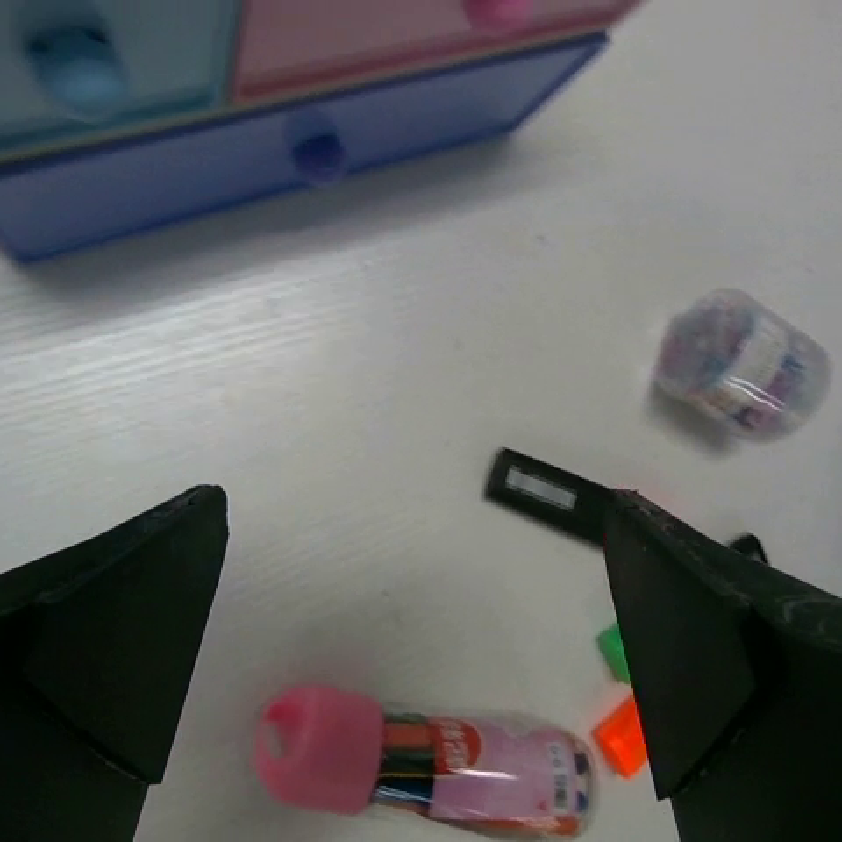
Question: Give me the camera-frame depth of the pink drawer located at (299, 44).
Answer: 18.1 cm

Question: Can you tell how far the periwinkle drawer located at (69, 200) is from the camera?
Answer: 21.2 cm

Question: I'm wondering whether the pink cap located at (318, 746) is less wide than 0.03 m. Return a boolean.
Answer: false

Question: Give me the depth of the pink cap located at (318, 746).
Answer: 24.2 cm

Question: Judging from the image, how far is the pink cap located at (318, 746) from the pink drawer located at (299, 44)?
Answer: 22.3 cm

